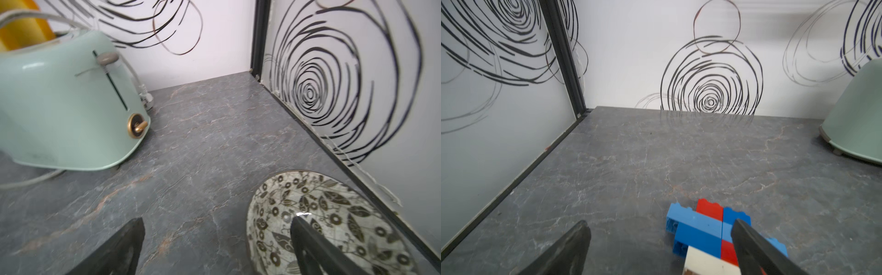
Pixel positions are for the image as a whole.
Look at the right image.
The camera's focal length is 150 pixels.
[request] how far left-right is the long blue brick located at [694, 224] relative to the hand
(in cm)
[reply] Right by 3.9cm
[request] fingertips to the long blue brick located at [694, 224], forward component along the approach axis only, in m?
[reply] 0.052m
